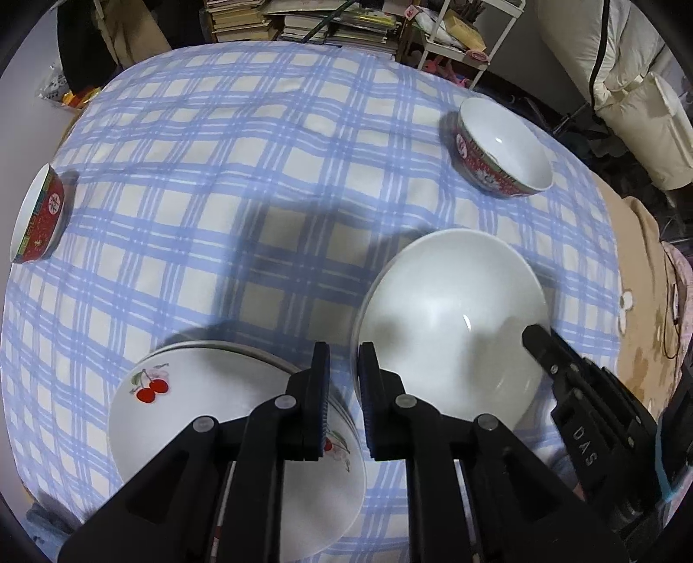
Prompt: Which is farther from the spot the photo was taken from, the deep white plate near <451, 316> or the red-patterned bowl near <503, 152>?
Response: red-patterned bowl

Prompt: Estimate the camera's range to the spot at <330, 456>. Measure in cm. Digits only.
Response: 15.4

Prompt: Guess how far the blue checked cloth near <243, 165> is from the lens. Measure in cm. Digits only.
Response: 18.7

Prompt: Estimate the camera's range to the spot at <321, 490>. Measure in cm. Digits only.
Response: 14.9

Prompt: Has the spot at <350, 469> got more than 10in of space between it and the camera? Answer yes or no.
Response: No.

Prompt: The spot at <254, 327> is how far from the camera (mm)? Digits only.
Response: 175

